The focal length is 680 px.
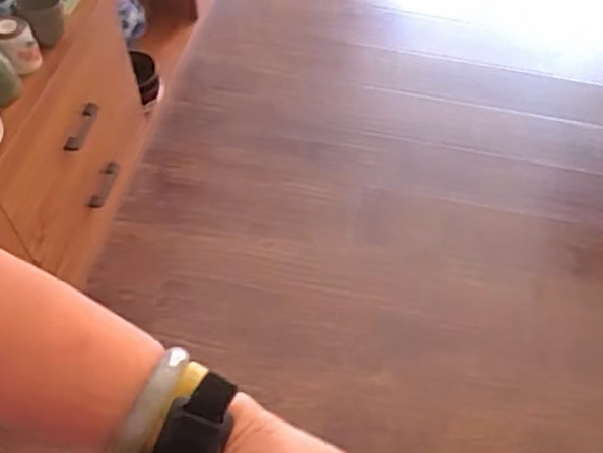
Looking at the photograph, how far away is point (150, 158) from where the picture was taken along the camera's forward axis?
1.666 m

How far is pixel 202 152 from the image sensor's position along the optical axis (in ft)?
5.518

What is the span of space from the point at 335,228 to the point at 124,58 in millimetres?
581

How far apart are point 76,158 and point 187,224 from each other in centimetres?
32.8

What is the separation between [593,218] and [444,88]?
53.4 cm

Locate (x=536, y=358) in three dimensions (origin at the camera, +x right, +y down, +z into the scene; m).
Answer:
(0.499, 0.280, 1.408)

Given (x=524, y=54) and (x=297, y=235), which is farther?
(x=524, y=54)

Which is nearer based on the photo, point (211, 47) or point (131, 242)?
point (131, 242)

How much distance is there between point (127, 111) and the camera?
1.512 meters

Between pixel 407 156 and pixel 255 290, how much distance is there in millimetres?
520

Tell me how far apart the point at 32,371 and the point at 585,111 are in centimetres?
169.6

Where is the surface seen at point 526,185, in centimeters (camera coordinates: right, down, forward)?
(55.7, -10.2, 163.9)

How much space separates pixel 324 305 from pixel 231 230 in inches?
11.23

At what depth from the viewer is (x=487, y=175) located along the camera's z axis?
165.7 cm

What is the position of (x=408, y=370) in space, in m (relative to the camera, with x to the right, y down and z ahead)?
(0.220, 0.294, 1.384)

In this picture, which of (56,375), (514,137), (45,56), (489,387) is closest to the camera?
(56,375)

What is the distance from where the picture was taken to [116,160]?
1.485 meters

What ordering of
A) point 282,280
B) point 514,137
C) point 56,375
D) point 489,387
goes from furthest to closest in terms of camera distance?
1. point 514,137
2. point 282,280
3. point 489,387
4. point 56,375

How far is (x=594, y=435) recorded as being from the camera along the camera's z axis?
1.323 m

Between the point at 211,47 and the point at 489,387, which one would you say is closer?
the point at 489,387

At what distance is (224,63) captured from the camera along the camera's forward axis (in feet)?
6.069

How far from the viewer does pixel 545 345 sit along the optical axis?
56.30 inches

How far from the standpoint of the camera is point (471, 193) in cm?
163.3
